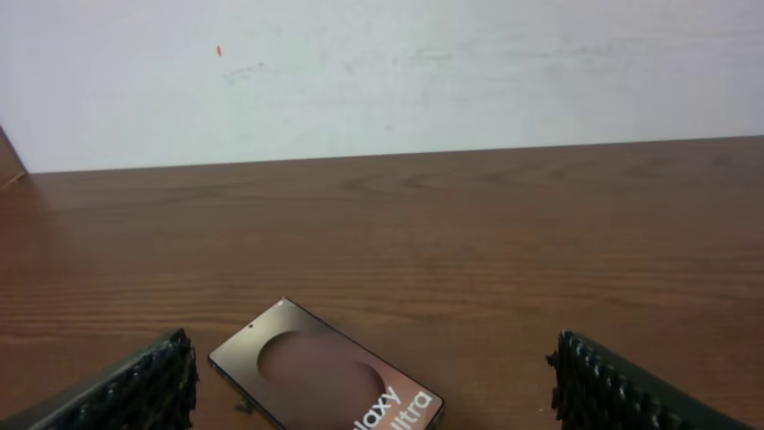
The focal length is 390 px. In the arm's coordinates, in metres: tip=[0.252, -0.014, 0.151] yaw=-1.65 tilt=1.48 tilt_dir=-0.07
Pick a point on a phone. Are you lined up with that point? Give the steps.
Phone: at (319, 384)
Where the gripper would land if lowered vertically: below the picture
Offset right in the picture ≈ -0.051 m
Offset up in the picture ≈ 0.104 m
Picture right, in the arm's axes = (cos(yaw), sin(yaw)) = (cos(-1.65), sin(-1.65)) = (-0.079, -0.997)
Picture up, in the arm's axes = (-sin(yaw), cos(yaw)) = (0.997, -0.079)
Move = offset right * picture right + offset up * picture up = -0.051 * (-0.079, -0.997) + 0.104 * (0.997, -0.079) = (0.108, 0.043) m
Goal = tip + move = (0.252, -0.014) + (0.108, 0.043) = (0.360, 0.029) m
Length of the move = sqrt(0.108^2 + 0.043^2) = 0.116 m
Lined up (within 0.02 m)? 0.116 >= 0.02, so no
